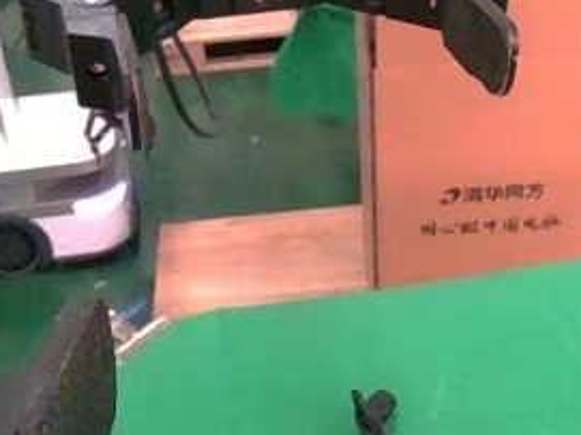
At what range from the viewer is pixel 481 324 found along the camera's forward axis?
86.6cm

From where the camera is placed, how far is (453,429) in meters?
0.749

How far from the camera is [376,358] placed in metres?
0.837

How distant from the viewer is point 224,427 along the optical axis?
778mm

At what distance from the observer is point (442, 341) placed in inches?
33.45
